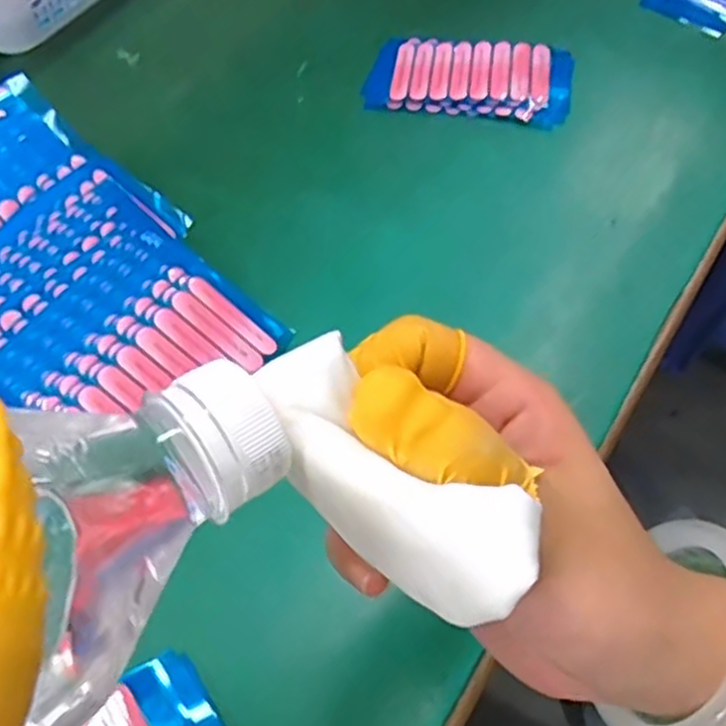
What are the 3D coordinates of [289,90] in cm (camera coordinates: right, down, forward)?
(-4.6, -17.1, 46.0)

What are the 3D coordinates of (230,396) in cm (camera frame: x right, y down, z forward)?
(-2.8, 0.7, 15.9)

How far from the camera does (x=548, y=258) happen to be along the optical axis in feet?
1.258

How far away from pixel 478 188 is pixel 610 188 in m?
0.073

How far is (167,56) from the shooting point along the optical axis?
1.596ft

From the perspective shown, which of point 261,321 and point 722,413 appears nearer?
point 261,321

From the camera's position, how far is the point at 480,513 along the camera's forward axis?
0.160 meters

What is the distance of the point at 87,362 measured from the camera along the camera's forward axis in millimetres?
327

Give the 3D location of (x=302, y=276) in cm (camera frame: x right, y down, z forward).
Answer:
(-3.2, -4.5, 38.2)

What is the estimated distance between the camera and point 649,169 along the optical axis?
1.334 feet

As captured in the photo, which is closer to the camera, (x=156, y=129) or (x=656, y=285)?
(x=656, y=285)

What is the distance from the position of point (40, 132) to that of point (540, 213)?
28.5 cm

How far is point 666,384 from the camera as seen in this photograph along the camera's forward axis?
116.4 centimetres

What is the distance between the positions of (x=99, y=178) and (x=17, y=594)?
0.321m

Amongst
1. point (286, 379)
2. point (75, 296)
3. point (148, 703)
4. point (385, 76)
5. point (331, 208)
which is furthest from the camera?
point (385, 76)

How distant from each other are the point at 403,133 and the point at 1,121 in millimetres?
230

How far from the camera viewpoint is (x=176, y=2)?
0.513 m

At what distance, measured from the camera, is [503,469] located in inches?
6.76

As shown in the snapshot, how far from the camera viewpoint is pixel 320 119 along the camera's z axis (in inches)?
17.30

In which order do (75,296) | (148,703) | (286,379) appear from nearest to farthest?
(286,379), (148,703), (75,296)

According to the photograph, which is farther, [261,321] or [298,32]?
[298,32]

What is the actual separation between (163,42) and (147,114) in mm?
68

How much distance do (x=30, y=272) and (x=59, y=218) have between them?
0.107 ft
